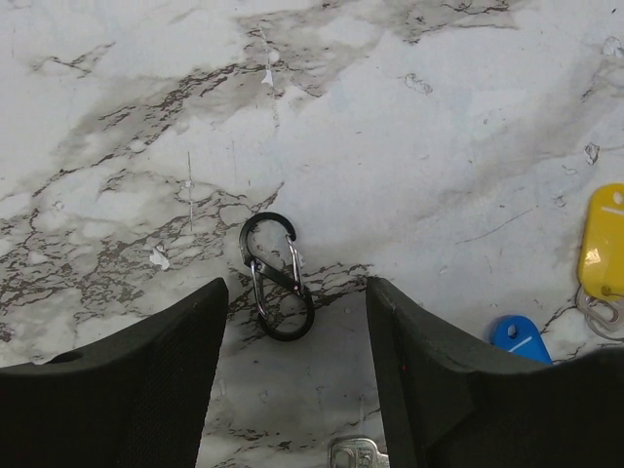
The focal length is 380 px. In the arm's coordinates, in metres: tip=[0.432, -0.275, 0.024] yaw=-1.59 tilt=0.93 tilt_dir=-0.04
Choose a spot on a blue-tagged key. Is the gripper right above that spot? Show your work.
Blue-tagged key: pixel (517, 333)
Where the gripper would land: (297, 286)
Gap right in the picture ≈ 0.088 m
Gap up in the picture ≈ -0.019 m
Picture right, in the arm's axes = (cos(yaw), sin(yaw)) = (cos(-1.59), sin(-1.59)) = (-0.019, -1.000)
Picture up, in the arm's axes = (-sin(yaw), cos(yaw)) = (1.000, -0.019)
Move = gap right × picture right + gap up × picture up = 0.088 × (-0.019, -1.000) + (-0.019) × (1.000, -0.019) = (-0.021, -0.088) m
New position = tip + move = (0.432, -0.275) + (-0.021, -0.088) = (0.411, -0.363) m
Distance to move = √((-0.021)² + (-0.088)²) = 0.090 m
Lined up (within 0.02 m)? 0.090 ≥ 0.02, so no
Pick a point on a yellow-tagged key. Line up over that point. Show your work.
Yellow-tagged key: pixel (601, 262)
Where the gripper would land: (297, 286)
Gap right in the picture ≈ 0.123 m
Gap up in the picture ≈ 0.009 m
Picture right, in the arm's axes = (cos(yaw), sin(yaw)) = (cos(-1.59), sin(-1.59)) = (-0.019, -1.000)
Picture up, in the arm's axes = (-sin(yaw), cos(yaw)) = (1.000, -0.019)
Move = gap right × picture right + gap up × picture up = 0.123 × (-0.019, -1.000) + 0.009 × (1.000, -0.019) = (0.007, -0.123) m
New position = tip + move = (0.432, -0.275) + (0.007, -0.123) = (0.439, -0.398) m
Distance to move = √(0.007² + (-0.123)²) = 0.123 m
Lined up before moving (within 0.02 m)? 0.123 ≥ 0.02, so no
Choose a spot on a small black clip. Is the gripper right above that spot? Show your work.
Small black clip: pixel (260, 268)
Where the gripper would land: (297, 286)
Gap right in the picture ≈ -0.014 m
Gap up in the picture ≈ 0.008 m
Picture right, in the arm's axes = (cos(yaw), sin(yaw)) = (cos(-1.59), sin(-1.59)) = (-0.019, -1.000)
Picture up, in the arm's axes = (-sin(yaw), cos(yaw)) = (1.000, -0.019)
Move = gap right × picture right + gap up × picture up = -0.014 × (-0.019, -1.000) + 0.008 × (1.000, -0.019) = (0.008, 0.014) m
New position = tip + move = (0.432, -0.275) + (0.008, 0.014) = (0.440, -0.261) m
Distance to move = √(0.008² + 0.014²) = 0.016 m
Lined up (within 0.02 m)? 0.016 < 0.02, so yes
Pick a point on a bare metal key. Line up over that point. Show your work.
Bare metal key: pixel (358, 452)
Where the gripper would land: (297, 286)
Gap right in the picture ≈ 0.024 m
Gap up in the picture ≈ -0.068 m
Picture right, in the arm's axes = (cos(yaw), sin(yaw)) = (cos(-1.59), sin(-1.59)) = (-0.019, -1.000)
Picture up, in the arm's axes = (-sin(yaw), cos(yaw)) = (1.000, -0.019)
Move = gap right × picture right + gap up × picture up = 0.024 × (-0.019, -1.000) + (-0.068) × (1.000, -0.019) = (-0.068, -0.023) m
New position = tip + move = (0.432, -0.275) + (-0.068, -0.023) = (0.364, -0.298) m
Distance to move = √((-0.068)² + (-0.023)²) = 0.072 m
Lined up before moving (within 0.02 m)? 0.072 ≥ 0.02, so no
